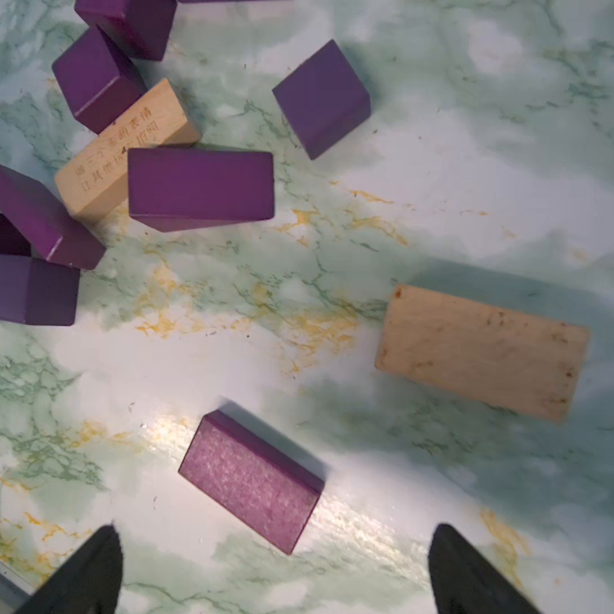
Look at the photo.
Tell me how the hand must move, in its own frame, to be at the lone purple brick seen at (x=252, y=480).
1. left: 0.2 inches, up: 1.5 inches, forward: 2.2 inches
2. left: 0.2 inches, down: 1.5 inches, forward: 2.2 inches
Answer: 2
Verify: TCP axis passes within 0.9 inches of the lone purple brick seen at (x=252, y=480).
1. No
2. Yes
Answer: 1
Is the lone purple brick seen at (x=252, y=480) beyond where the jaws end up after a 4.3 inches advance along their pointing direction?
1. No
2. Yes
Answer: 1
